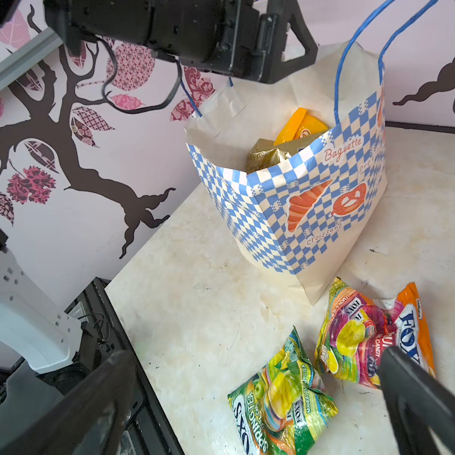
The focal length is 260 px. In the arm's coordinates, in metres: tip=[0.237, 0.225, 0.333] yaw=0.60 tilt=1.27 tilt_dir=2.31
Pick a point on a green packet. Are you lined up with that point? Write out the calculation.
Green packet: at (280, 402)
Spot straight below the gripper: (360, 443)
Offset right in the picture ~ -0.081 m
Offset up in the picture ~ 0.037 m
Picture right, in the arm's axes = (cos(yaw), sin(yaw)) = (cos(0.60), sin(0.60)) = (0.825, 0.565)
Picture up, in the arm's axes = (-sin(yaw), cos(yaw)) = (-0.565, 0.825)
Move = offset right * picture right + offset up * picture up = -0.081 * (0.825, 0.565) + 0.037 * (-0.565, 0.825) = (-0.088, -0.015) m
Target = tip + move = (0.237, 0.225) + (-0.088, -0.015) = (0.149, 0.210) m
Distance to move = sqrt((-0.088)**2 + (-0.015)**2) = 0.089 m
Lined up (within 0.02 m)? 0.089 >= 0.02, so no
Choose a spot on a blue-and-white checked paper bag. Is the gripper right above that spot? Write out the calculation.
Blue-and-white checked paper bag: at (295, 205)
Spot straight below the gripper: (360, 443)
Offset right in the picture ~ 0.006 m (as if seen from straight overhead; perspective puts the point's pixel left of the landing spot)
Offset up in the picture ~ 0.181 m
Picture right, in the arm's axes = (cos(yaw), sin(yaw)) = (cos(0.60), sin(0.60)) = (0.825, 0.565)
Picture up, in the arm's axes = (-sin(yaw), cos(yaw)) = (-0.565, 0.825)
Move = offset right * picture right + offset up * picture up = 0.006 * (0.825, 0.565) + 0.181 * (-0.565, 0.825) = (-0.097, 0.153) m
Target = tip + move = (0.237, 0.225) + (-0.097, 0.153) = (0.140, 0.378) m
Distance to move = sqrt((-0.097)**2 + 0.153**2) = 0.181 m
Lined up (within 0.02 m)? 0.181 >= 0.02, so no
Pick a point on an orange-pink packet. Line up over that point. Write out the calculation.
Orange-pink packet: at (363, 342)
Spot straight below the gripper: (360, 443)
Offset right in the picture ~ 0.036 m
Offset up in the picture ~ 0.086 m
Picture right, in the arm's axes = (cos(yaw), sin(yaw)) = (cos(0.60), sin(0.60)) = (0.825, 0.565)
Picture up, in the arm's axes = (-sin(yaw), cos(yaw)) = (-0.565, 0.825)
Move = offset right * picture right + offset up * picture up = 0.036 * (0.825, 0.565) + 0.086 * (-0.565, 0.825) = (-0.019, 0.091) m
Target = tip + move = (0.237, 0.225) + (-0.019, 0.091) = (0.218, 0.316) m
Distance to move = sqrt((-0.019)**2 + 0.091**2) = 0.093 m
Lined up before moving (within 0.02 m)? 0.093 >= 0.02, so no
